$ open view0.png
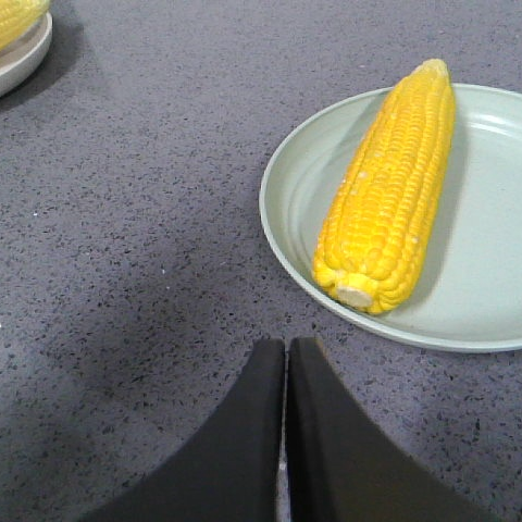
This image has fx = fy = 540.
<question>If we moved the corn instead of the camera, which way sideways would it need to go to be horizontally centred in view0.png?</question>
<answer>left</answer>
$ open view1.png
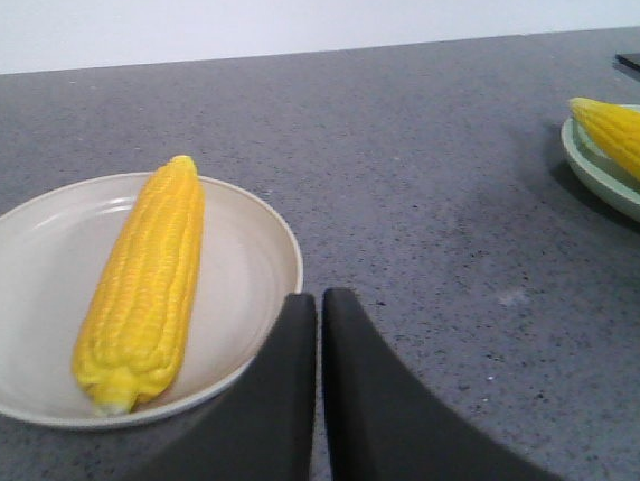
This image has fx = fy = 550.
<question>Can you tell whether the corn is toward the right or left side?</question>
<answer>left</answer>
